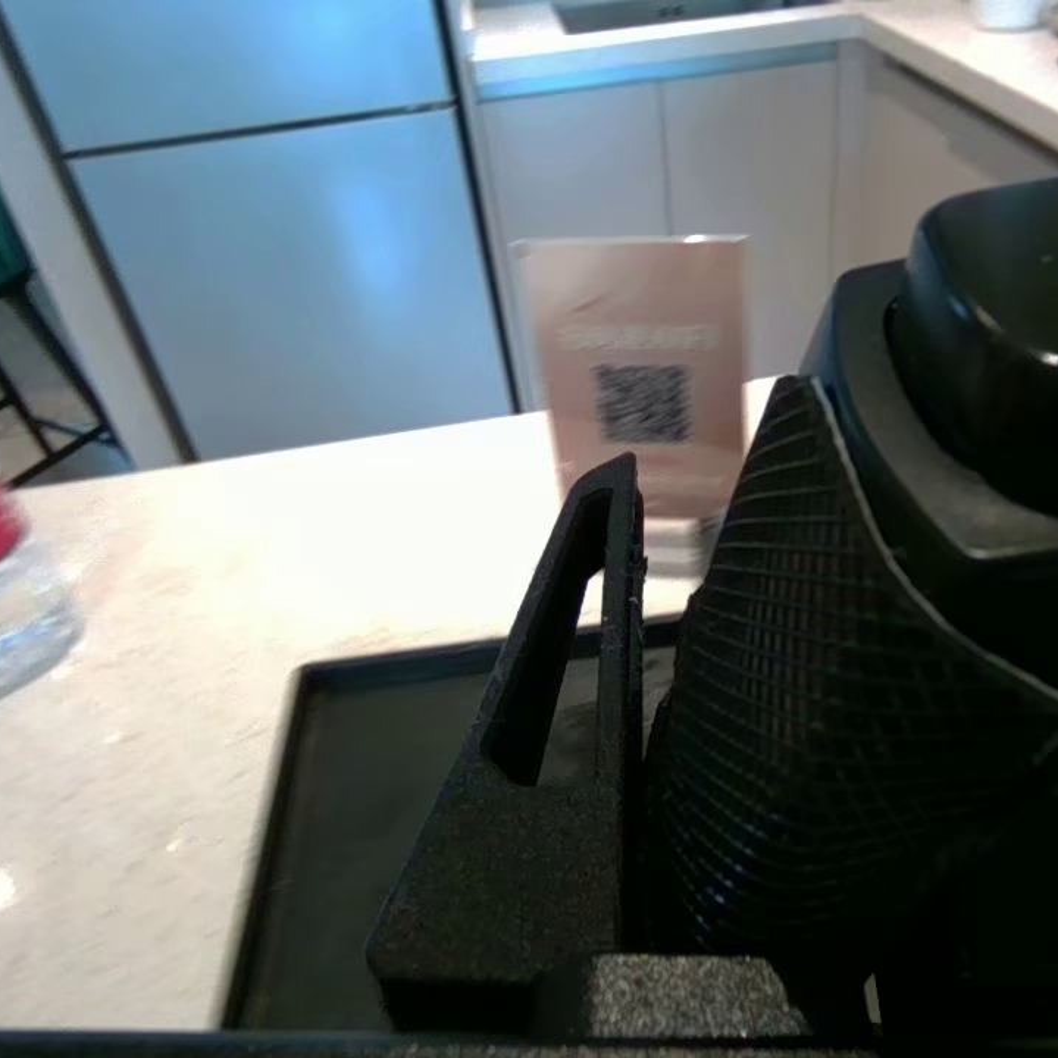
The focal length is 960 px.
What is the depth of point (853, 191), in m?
1.73
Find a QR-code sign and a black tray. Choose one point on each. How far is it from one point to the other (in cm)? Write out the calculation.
QR-code sign: pixel (644, 413), depth ≈ 46.4 cm
Black tray: pixel (384, 710), depth ≈ 42.1 cm
Difference across the image ≈ 17.9 cm
Depth difference = 46.4 - 42.1 = 4.3 cm
Straight-line distance = sqrt(difference across the image^2 + depth difference^2) = sqrt(17.9^2 + 4.3^2) = 18.4 cm
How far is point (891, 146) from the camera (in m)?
1.53
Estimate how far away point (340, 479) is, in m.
0.58
